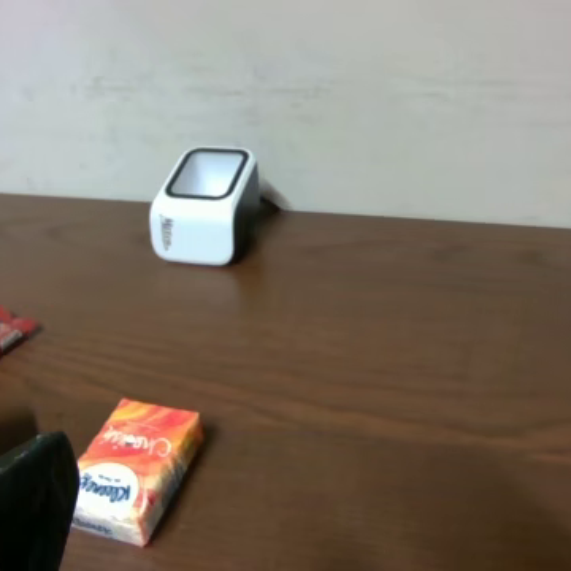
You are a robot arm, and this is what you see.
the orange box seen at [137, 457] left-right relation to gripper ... Left.
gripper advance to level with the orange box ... 5.4 inches.
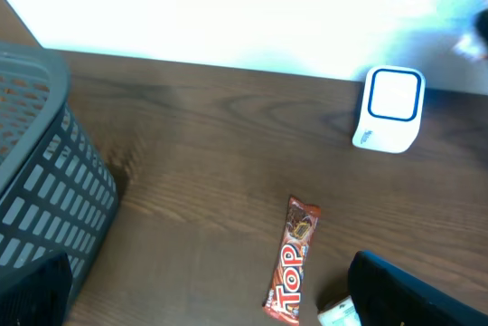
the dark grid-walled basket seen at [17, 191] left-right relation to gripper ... Left.
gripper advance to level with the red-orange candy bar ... 8.6 inches.
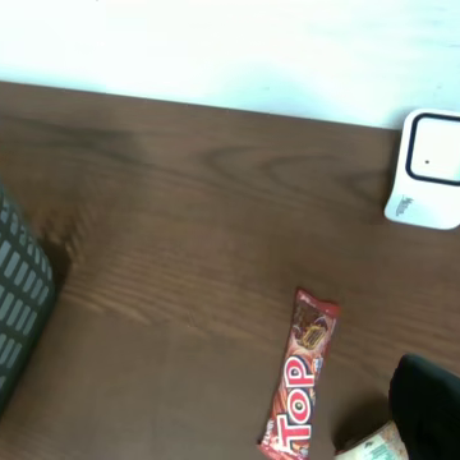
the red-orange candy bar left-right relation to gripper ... Right.
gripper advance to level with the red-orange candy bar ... 8.2 inches.
